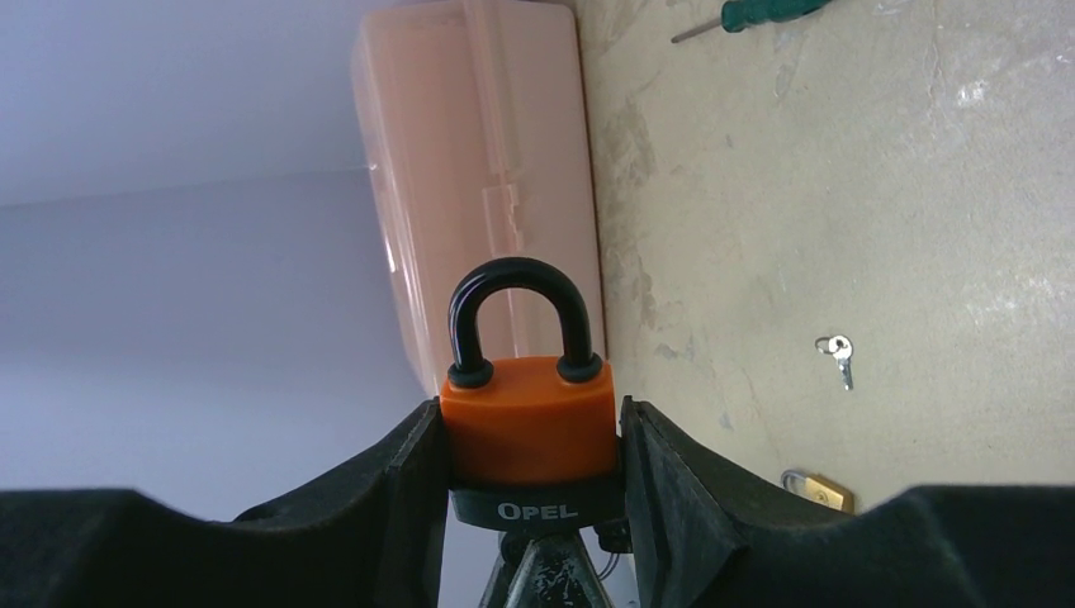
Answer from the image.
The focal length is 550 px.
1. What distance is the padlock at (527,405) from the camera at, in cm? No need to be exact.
About 13 cm
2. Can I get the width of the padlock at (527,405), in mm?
About 41 mm
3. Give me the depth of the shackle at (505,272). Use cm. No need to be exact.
About 12 cm
